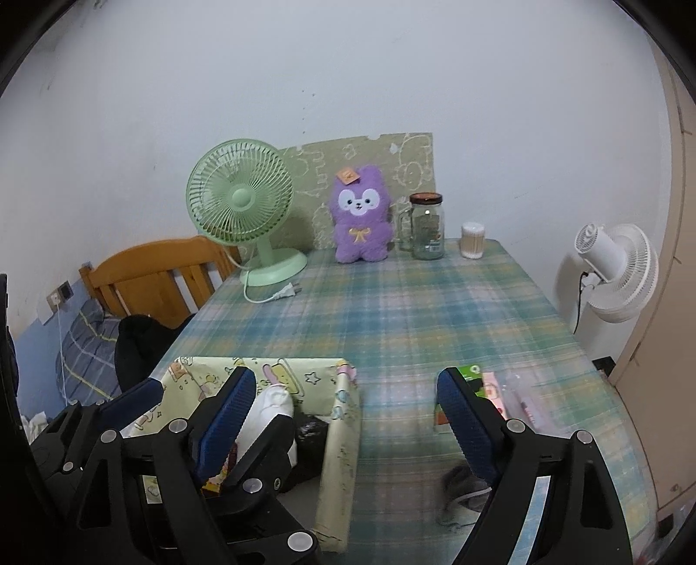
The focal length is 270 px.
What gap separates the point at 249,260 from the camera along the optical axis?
0.67 meters

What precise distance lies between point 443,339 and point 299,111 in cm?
58.1

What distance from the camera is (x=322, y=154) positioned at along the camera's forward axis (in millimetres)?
574

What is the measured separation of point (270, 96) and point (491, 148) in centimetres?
55.3

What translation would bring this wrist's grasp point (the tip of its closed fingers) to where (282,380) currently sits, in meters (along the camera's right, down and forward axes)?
(-0.061, 0.039, 0.110)

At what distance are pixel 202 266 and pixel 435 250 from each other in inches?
26.61

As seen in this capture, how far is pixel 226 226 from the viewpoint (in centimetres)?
46.2

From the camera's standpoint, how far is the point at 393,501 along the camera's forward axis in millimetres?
191

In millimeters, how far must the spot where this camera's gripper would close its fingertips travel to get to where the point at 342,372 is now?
87

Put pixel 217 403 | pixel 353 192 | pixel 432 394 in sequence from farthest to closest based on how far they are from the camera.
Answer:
pixel 353 192 > pixel 432 394 > pixel 217 403

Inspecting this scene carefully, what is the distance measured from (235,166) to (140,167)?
519 mm

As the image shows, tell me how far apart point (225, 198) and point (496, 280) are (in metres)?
0.54

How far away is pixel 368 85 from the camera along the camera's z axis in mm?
467

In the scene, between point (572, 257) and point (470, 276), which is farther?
point (572, 257)

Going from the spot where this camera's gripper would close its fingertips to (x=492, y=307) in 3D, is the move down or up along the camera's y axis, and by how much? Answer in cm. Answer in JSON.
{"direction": "up", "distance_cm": 2.4}

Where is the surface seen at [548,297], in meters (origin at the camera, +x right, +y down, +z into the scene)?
(0.670, -0.009, 0.703)

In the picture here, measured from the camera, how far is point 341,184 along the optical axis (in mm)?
569

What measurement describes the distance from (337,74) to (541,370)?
0.69 metres

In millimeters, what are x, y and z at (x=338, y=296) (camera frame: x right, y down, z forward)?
(-14, -6, 500)

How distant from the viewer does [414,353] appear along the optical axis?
34.9cm

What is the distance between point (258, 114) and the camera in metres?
0.52

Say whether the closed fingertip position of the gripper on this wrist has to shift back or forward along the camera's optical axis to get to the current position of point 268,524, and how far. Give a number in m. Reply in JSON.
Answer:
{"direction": "back", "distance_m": 0.069}

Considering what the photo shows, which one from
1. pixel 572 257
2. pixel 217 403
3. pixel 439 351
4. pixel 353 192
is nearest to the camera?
pixel 217 403

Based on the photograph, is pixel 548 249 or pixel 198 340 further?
pixel 548 249

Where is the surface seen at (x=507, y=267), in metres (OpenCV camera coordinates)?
(0.347, -0.069, 0.498)

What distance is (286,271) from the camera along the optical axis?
597 mm

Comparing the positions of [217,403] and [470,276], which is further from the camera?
[470,276]
